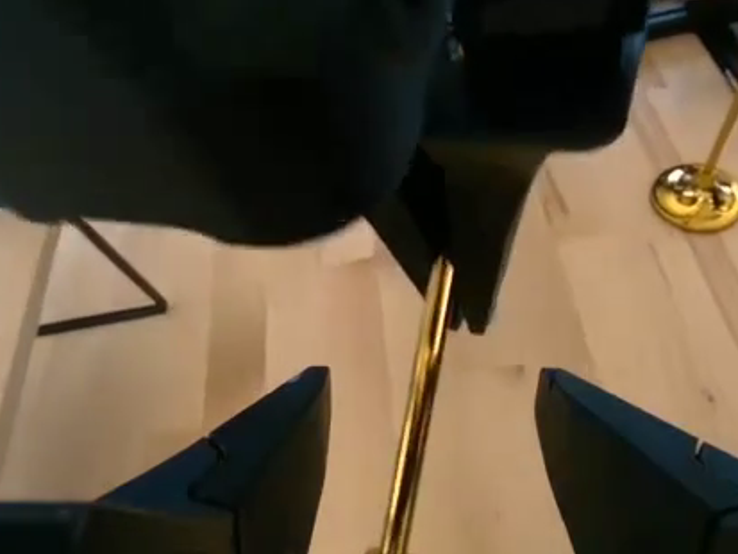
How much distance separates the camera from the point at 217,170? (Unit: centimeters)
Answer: 4.5 cm
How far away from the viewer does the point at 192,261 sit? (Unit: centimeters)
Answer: 51.0 cm
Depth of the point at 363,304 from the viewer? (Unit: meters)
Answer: 0.452 m
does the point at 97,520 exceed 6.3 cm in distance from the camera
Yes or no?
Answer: no
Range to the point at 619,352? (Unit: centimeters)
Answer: 39.3 cm
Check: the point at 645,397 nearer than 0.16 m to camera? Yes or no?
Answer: no
